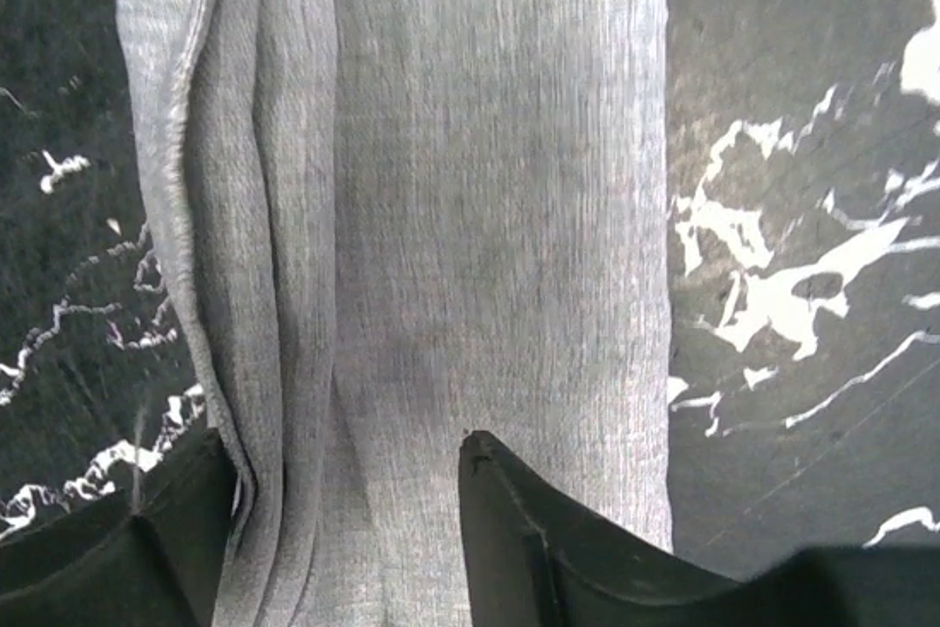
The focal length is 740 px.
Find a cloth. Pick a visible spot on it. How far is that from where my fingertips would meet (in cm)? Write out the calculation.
Where the fingertips would meet: at (341, 445), depth ≈ 14.9 cm
Cloth: at (402, 89), depth ≈ 15.7 cm
Ahead = object depth − fingertip depth = 15.7 − 14.9 = 0.8 cm
Right of the fingertips ≈ 1.2 cm
Down from the fingertips ≈ -7.5 cm
Distance = √(ahead² + right² + down²) = √(0.8² + 1.2² + (-7.5)²) = 7.6 cm
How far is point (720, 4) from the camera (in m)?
0.143
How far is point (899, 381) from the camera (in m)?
0.156
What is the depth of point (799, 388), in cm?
16.1
